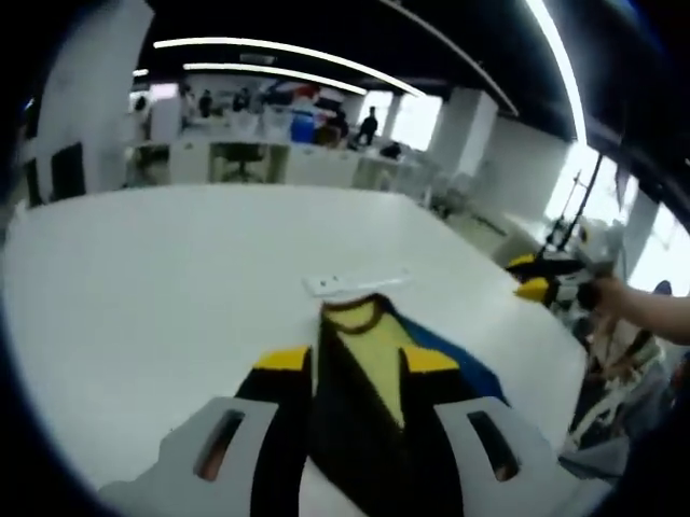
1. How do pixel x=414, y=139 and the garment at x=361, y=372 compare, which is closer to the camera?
garment at x=361, y=372
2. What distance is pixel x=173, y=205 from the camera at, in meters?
0.53
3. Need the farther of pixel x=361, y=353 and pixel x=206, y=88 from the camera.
pixel x=206, y=88
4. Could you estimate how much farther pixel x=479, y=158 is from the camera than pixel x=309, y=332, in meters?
3.61
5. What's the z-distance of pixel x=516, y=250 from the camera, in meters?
1.89
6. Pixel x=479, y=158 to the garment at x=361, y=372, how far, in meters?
4.95
